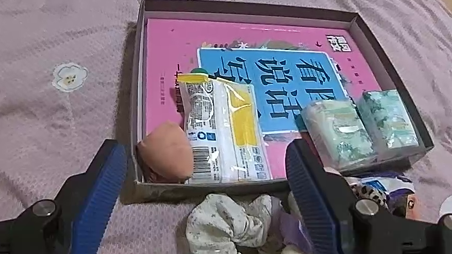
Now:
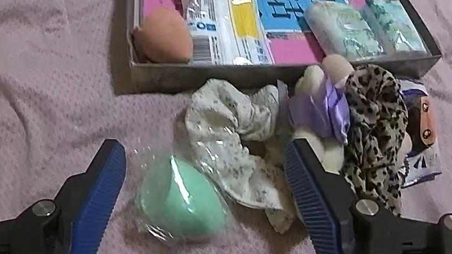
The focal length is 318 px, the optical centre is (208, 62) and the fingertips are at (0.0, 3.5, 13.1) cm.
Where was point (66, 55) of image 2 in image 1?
[72, 158]
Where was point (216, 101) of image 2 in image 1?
[214, 214]
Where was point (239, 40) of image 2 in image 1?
[237, 149]
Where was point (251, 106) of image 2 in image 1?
[246, 219]
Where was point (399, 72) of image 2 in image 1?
[390, 167]
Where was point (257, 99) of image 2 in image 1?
[252, 209]
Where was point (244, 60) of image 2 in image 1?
[241, 170]
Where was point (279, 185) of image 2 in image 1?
out of view
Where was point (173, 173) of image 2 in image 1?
out of view
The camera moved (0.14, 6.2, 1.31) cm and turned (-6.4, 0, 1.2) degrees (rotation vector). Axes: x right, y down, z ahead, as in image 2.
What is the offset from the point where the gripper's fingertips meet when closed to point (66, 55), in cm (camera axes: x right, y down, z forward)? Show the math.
Same point in image 1: (72, 158)
Lens distortion: too large to triangulate
Depth ≈ 24.1 cm
Right of the camera ≈ -11.5 cm
Down from the camera ≈ -0.6 cm
From the fingertips = (right, down, depth) - fingertips = (-11.5, -0.6, 24.1) - (0.0, 3.5, 13.1) = (-11.5, -4.1, 11.0) cm
Would closing now pinch that exact spot? no
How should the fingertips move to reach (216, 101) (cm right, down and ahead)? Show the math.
Same point in image 1: (214, 214)
Lens distortion: too large to triangulate
Depth ≈ 21.5 cm
Right of the camera = (x - centre x) · depth / focal length = (216 - 208) · 21.5 / 318 = 0.5 cm
Down from the camera = (y - centre y) · depth / focal length = (101 - 62) · 21.5 / 318 = 2.6 cm
From the fingertips = (right, down, depth) - fingertips = (0.5, 2.6, 21.5) - (0.0, 3.5, 13.1) = (0.5, -0.9, 8.4) cm
Would closing now pinch that exact spot? no
